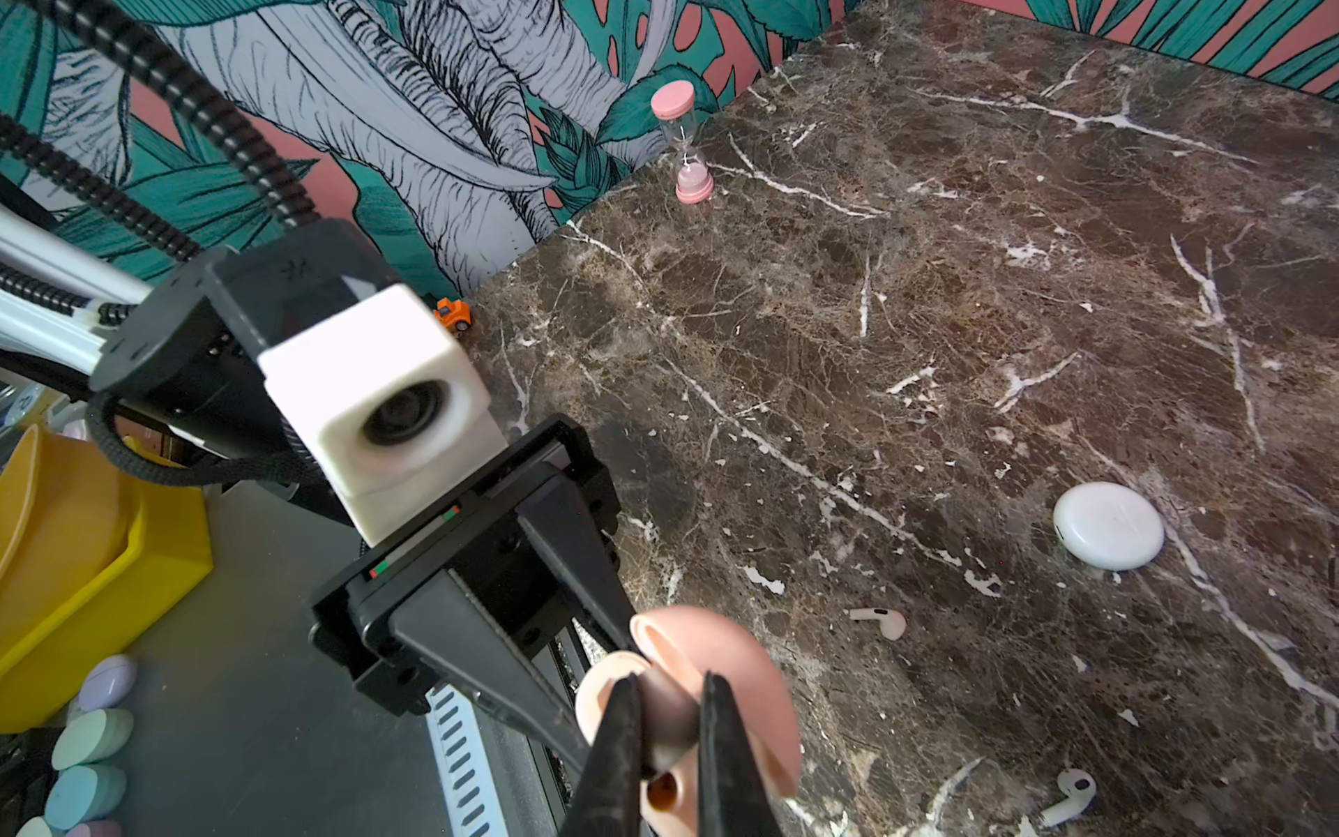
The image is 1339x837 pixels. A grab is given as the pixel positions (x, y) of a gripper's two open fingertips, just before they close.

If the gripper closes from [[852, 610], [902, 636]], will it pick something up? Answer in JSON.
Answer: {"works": false, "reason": "slips"}

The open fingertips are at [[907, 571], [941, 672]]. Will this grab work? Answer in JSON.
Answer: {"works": false, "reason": "misses"}

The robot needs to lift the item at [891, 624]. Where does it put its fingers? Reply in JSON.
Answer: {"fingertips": [[875, 596], [879, 651]]}

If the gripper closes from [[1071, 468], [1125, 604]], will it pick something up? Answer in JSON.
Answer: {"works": true}

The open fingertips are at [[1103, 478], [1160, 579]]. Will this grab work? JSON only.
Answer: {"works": true}

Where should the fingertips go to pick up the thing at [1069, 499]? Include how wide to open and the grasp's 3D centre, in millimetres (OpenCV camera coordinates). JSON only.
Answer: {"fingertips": [[1047, 482], [1153, 585]], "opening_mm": 71, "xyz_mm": [266, 55, 287]}

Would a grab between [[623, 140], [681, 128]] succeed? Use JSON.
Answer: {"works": false, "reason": "finger_hits_object"}

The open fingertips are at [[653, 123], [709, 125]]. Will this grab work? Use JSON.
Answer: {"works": true}

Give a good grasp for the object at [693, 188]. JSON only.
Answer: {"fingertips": [[651, 138], [709, 114]]}

